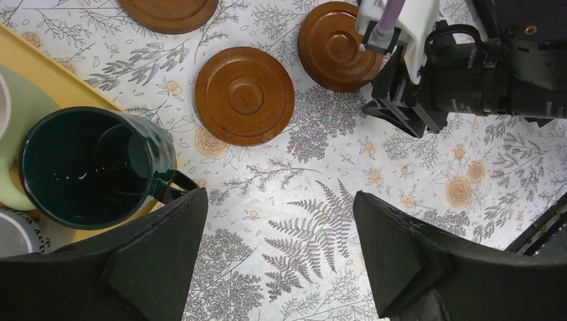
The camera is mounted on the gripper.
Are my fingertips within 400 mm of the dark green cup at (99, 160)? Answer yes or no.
yes
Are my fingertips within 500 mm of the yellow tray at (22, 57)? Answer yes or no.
yes
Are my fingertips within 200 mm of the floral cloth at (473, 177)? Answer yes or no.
no
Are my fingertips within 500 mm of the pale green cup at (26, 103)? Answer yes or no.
yes
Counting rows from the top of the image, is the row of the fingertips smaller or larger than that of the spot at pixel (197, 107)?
larger
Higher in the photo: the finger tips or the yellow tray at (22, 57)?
the yellow tray at (22, 57)
